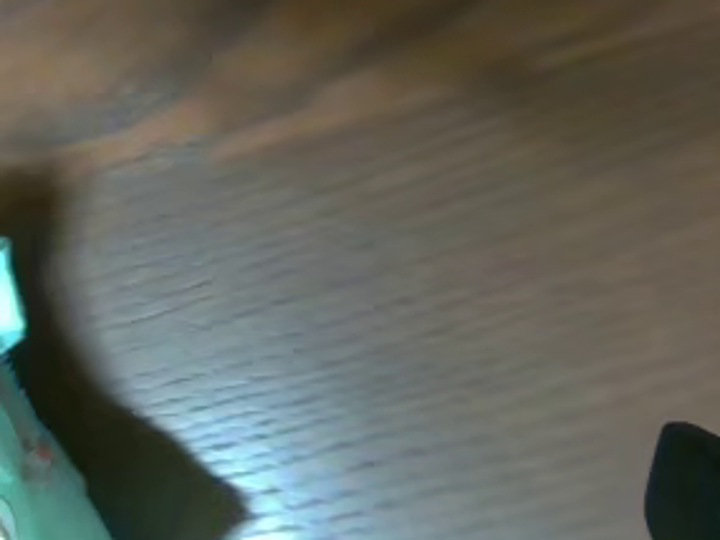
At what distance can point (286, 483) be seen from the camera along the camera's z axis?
0.672ft

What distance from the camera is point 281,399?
0.201 m

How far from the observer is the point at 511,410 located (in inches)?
8.01

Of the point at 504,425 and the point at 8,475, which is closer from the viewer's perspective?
the point at 8,475

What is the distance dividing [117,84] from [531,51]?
9.5 cm

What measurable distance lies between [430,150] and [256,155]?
0.040m

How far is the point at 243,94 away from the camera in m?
0.189

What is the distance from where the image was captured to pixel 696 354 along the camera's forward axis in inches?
7.99

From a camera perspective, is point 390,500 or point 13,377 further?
point 390,500

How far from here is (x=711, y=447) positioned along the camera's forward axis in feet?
0.309

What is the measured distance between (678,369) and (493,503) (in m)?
0.052

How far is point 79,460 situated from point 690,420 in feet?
0.476

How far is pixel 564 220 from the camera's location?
197mm

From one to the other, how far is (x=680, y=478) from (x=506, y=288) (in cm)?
10.3

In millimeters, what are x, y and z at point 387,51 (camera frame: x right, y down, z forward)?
(6, -50, 189)

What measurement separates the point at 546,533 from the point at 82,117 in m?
0.149

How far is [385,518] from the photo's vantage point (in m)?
0.207

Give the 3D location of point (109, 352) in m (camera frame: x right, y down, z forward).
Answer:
(-0.062, 0.021, 0.198)

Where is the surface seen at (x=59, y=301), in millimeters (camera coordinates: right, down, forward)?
(-75, 8, 195)

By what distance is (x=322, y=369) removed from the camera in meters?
0.201
